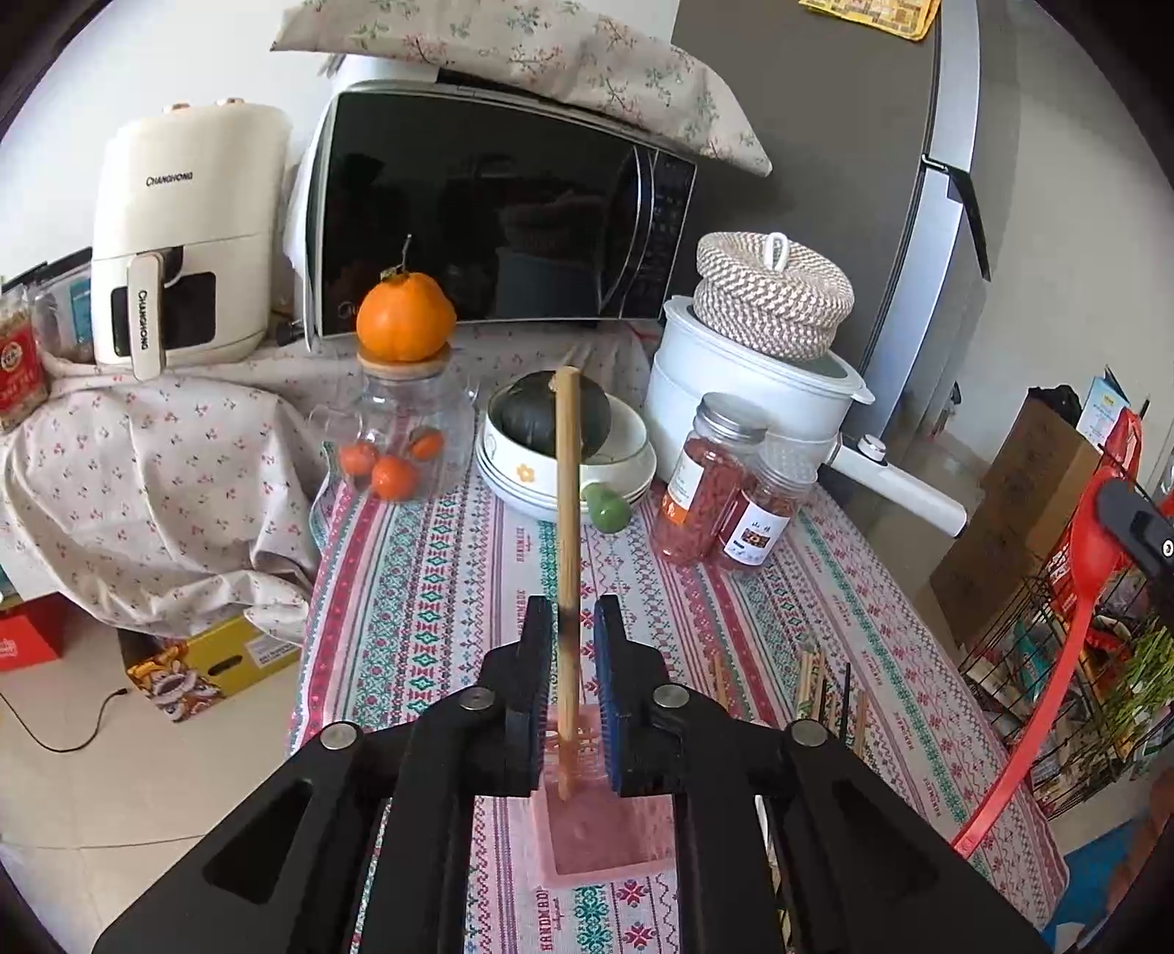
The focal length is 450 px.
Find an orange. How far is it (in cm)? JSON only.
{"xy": [393, 478], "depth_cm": 37.3}
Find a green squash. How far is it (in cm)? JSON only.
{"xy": [523, 409], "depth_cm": 37.4}
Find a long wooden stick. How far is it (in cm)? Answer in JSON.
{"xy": [564, 382], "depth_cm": 13.6}
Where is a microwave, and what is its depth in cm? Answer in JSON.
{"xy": [536, 207], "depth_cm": 40.9}
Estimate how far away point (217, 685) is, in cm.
42.1
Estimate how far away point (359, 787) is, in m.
0.06
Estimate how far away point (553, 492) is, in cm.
36.8
